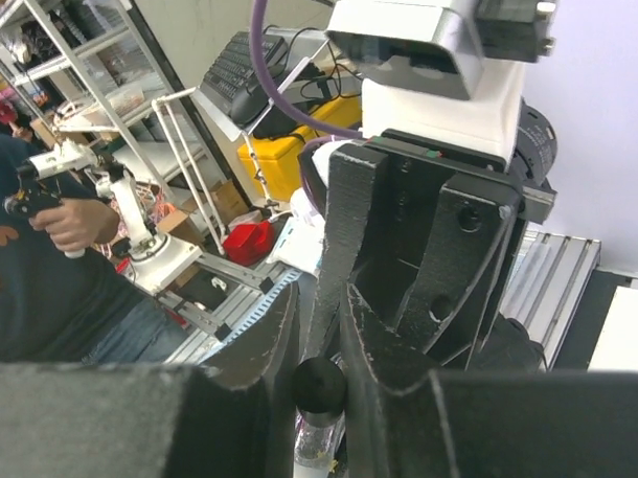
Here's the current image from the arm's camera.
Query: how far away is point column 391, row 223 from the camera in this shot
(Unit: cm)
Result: I'd estimate 17 centimeters.
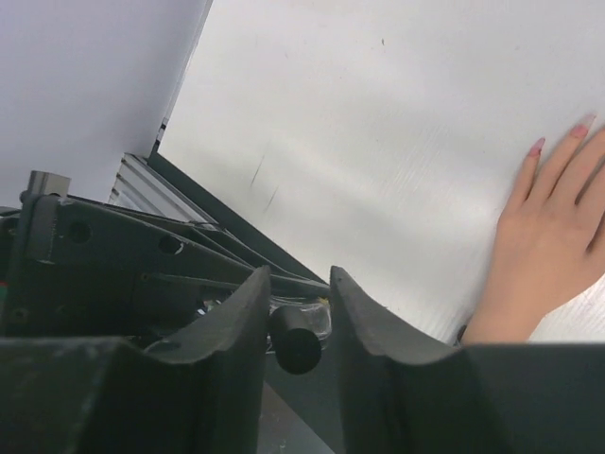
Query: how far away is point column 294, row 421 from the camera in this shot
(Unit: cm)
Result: I'd estimate 47 centimeters.
